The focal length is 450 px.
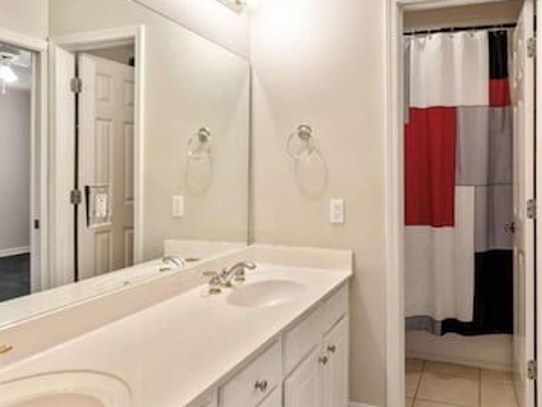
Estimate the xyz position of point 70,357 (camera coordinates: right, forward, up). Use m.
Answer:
(-0.52, 1.29, -0.41)

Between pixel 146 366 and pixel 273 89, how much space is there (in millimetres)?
1578

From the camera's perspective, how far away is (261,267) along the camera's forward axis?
7.62ft

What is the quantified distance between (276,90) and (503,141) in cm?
145

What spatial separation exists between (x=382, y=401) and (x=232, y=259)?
1.01m

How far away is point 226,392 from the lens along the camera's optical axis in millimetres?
1185

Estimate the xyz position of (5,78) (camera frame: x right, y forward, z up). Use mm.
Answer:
(-713, 1297, 343)

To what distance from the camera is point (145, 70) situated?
5.87ft

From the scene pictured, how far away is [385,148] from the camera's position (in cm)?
209

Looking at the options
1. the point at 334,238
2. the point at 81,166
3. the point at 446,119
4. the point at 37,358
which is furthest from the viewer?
the point at 446,119

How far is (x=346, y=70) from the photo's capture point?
7.15 feet

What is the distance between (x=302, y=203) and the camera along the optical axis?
232cm

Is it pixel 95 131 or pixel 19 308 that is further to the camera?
pixel 95 131

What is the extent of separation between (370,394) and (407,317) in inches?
32.3

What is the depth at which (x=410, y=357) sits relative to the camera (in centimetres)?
305

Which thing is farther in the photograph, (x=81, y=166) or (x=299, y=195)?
(x=299, y=195)

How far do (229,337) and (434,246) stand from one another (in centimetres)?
188

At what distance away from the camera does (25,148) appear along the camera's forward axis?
136cm

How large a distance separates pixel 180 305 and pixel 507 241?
2.06m

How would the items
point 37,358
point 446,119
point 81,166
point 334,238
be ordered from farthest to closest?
point 446,119
point 334,238
point 81,166
point 37,358

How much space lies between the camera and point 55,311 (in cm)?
137

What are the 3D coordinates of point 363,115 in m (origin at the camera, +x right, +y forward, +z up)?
(0.46, 2.16, 0.44)
